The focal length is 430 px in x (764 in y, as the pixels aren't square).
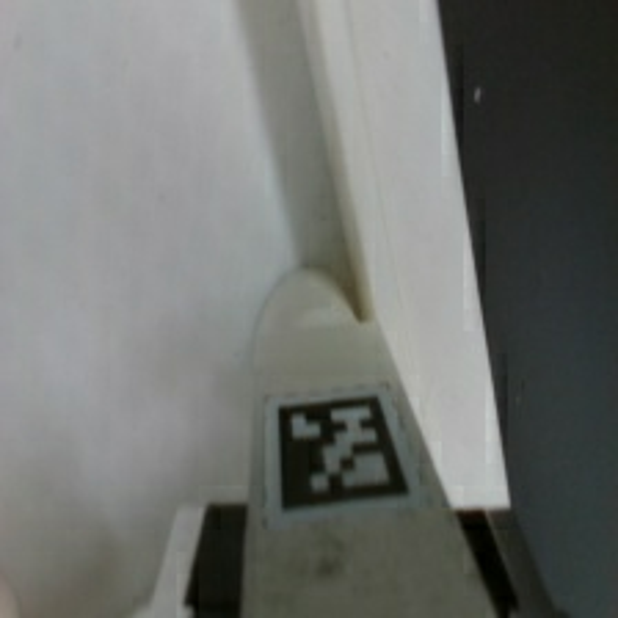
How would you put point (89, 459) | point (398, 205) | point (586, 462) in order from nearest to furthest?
1. point (398, 205)
2. point (89, 459)
3. point (586, 462)

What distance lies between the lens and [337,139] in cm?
10.7

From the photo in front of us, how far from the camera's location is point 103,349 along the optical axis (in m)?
0.128

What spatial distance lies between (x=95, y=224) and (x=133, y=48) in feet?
0.097

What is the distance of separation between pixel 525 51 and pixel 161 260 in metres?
0.118

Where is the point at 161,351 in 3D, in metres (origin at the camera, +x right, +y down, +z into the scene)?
(-0.046, 0.008, 0.131)

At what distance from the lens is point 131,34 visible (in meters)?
0.116

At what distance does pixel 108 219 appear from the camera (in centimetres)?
12.2

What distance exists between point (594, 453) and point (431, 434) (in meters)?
0.092

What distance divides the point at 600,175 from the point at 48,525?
0.191 metres

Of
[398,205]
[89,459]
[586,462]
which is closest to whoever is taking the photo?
[398,205]

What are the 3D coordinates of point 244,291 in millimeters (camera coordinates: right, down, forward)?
(-21, -2, 132)

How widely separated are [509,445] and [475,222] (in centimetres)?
5.1

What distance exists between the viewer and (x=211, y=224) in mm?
127

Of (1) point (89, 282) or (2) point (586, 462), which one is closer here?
(1) point (89, 282)

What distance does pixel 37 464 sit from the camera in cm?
13.0

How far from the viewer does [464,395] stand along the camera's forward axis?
120 mm

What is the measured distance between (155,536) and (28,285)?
2.22 inches

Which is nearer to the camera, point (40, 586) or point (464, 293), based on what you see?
point (464, 293)

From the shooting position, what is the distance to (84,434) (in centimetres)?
13.1

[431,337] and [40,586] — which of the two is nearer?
[431,337]

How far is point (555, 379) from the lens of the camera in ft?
0.528

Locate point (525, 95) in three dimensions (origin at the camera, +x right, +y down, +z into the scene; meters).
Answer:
(0.068, -0.038, 0.141)
